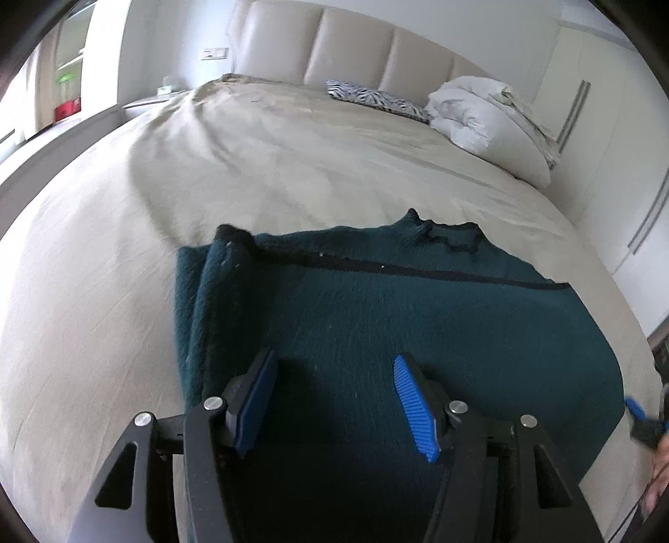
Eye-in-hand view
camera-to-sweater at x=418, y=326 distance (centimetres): 15
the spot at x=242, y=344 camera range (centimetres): 12
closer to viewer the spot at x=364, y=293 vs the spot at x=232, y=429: spot at x=232, y=429
